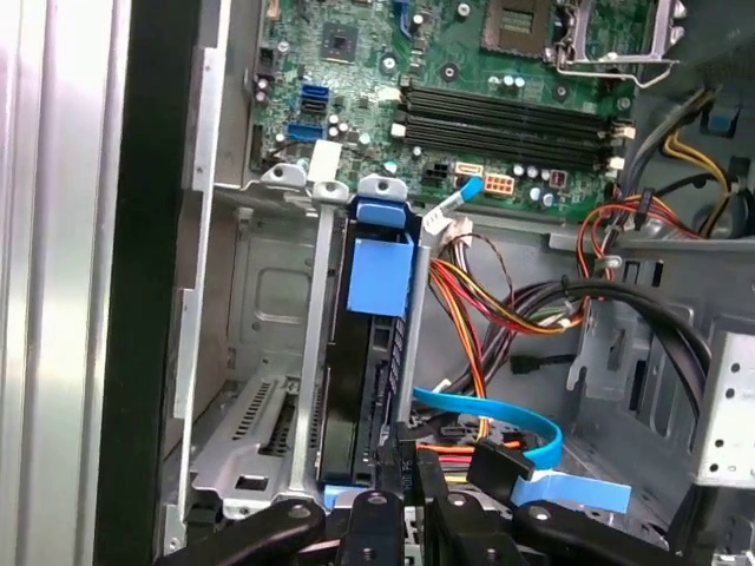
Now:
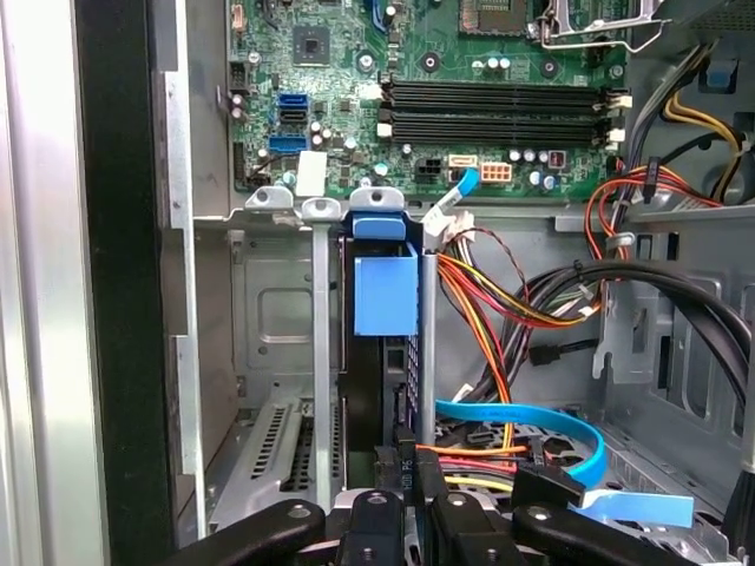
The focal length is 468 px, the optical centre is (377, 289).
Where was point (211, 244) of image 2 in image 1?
[222, 216]
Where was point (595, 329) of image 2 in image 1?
[574, 345]
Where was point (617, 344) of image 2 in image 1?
[593, 360]
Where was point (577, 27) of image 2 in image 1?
[592, 57]
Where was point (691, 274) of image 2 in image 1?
[670, 300]
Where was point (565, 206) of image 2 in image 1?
[561, 225]
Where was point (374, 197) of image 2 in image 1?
[380, 186]
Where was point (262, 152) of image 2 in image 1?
[279, 137]
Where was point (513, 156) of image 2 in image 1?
[517, 170]
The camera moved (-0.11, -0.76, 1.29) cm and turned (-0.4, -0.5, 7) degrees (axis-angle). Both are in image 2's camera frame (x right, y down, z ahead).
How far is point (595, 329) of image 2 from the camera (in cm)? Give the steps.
Match in image 1: (574, 345)
Lens distortion: small
Corrected for the turn = (574, 345) rotated by (0.4, 0.5, -7) degrees = (584, 317)
Disparity in y = 317 - 329 = -12 px
Pixels from centre = 317 - 289 = 28 px
Depth = (focal length * move down - pixels from centre * move ahead) / disparity = (468 * (-0.76) - 28 * 1.29) / (-12) = (-355.68 - 36.12) / (-12) = -391.8 / (-12) = 32.6 cm
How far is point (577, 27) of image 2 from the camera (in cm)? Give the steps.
Match in image 1: (592, 57)
Lens distortion: small
Corrected for the turn = (592, 57) rotated by (0.4, 0.5, -7) degrees = (567, 27)
Disparity in x = 567 - 577 = -10 px
Pixels from centre = 567 - 377 = 190 px
Depth = (focal length * move right - pixels from centre * move ahead) / disparity = (468 * (-0.11) - 190 * 1.29) / (-10) = (-51.48 - 245.1) / (-10) = -296.58 / (-10) = 29.7 cm
